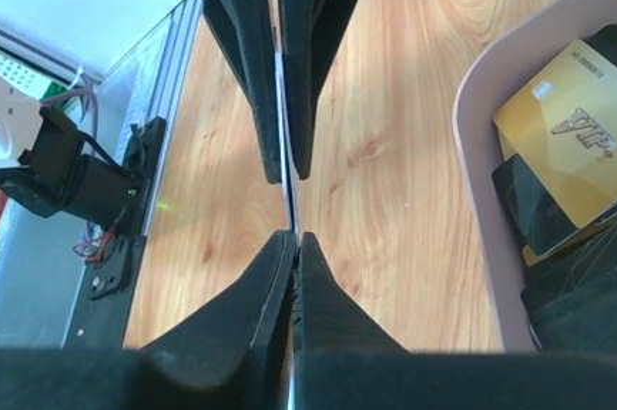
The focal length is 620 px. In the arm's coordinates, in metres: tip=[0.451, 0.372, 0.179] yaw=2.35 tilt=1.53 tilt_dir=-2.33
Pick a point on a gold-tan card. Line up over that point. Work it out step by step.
Gold-tan card: at (590, 130)
Going straight down, the gripper lands at: (571, 386)
Error right in the image ≈ 0.043 m
Error up in the image ≈ 0.088 m
Image right, in the arm's axes = (cos(yaw), sin(yaw)) = (cos(2.35), sin(2.35)) = (-0.703, 0.711)
Image up, in the arm's axes = (-sin(yaw), cos(yaw)) = (-0.711, -0.703)
Move = error right × image right + error up × image up = 0.043 × (-0.703, 0.711) + 0.088 × (-0.711, -0.703) = (-0.093, -0.031) m
New position = tip + move = (0.451, 0.372) + (-0.093, -0.031) = (0.358, 0.341) m
Distance to move = √((-0.093)² + (-0.031)²) = 0.098 m
Lined up before moving (within 0.02 m)? 0.098 ≥ 0.02, so no
